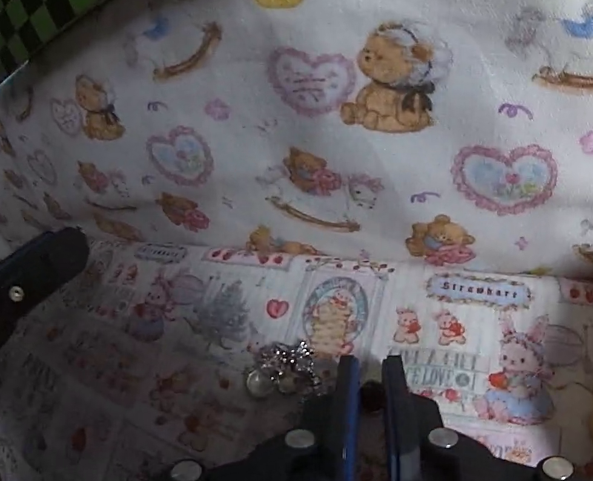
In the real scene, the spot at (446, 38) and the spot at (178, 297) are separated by 17 centimetres, point to point.
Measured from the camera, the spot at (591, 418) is 9 centimetres away.
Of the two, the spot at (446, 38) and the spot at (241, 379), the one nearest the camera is the spot at (446, 38).
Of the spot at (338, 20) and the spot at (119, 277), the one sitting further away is the spot at (119, 277).
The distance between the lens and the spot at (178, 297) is 19 centimetres.
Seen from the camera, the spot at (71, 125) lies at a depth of 16 centimetres.
